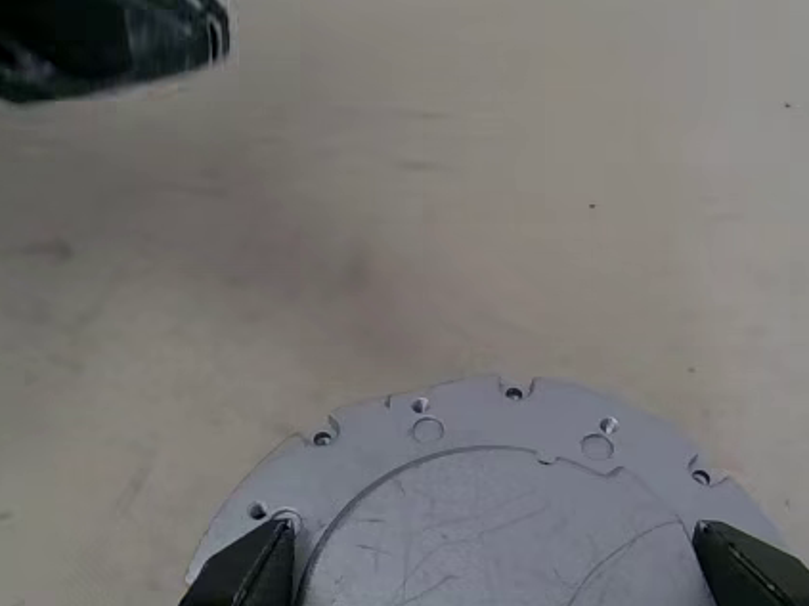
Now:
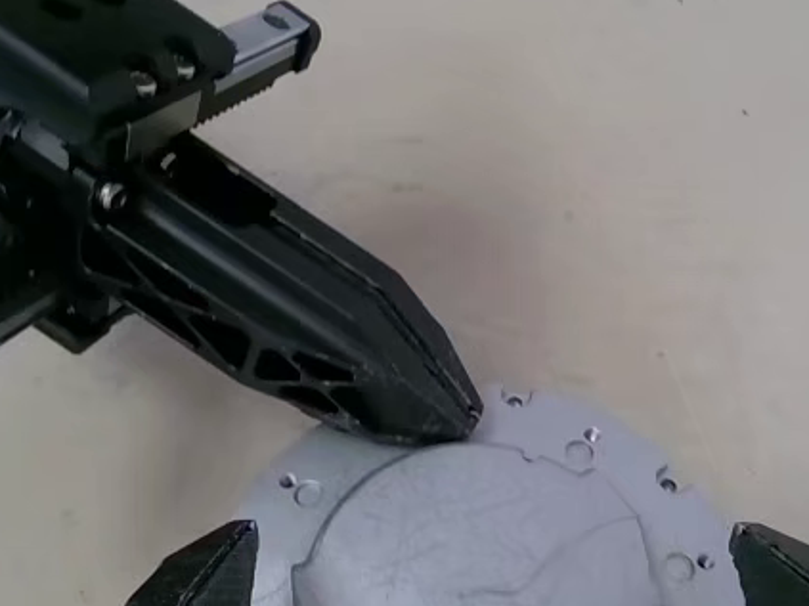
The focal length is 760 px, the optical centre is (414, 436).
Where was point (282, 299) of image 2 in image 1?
moved
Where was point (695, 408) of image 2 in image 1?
[747, 429]
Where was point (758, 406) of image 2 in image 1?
out of view
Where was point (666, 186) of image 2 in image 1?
[714, 168]
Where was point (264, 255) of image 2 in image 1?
moved
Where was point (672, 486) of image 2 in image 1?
moved
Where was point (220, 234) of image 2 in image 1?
moved
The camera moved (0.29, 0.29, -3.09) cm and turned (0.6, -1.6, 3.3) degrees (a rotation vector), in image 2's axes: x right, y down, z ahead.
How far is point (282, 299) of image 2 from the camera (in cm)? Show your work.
Match in image 1: it moved, so can't triangulate
Depth: about 12.5 cm
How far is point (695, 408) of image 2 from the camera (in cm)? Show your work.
Match in image 1: (747, 429)
Lens distortion: small
Without the rotation = (747, 429) rotated by (-0.6, 1.6, -3.3) degrees = (772, 417)
Disparity in x = 772 - 695 = 77 px
Pixels from centre = 772 - 414 = 358 px
Depth = (focal length * move right - pixels from centre * move ahead) / disparity = (760 * 0.29 - 358 * (-3.09)) / 77 = (220.4 - (-1106.22)) / 77 = 1326.62 / 77 = 17.2 cm
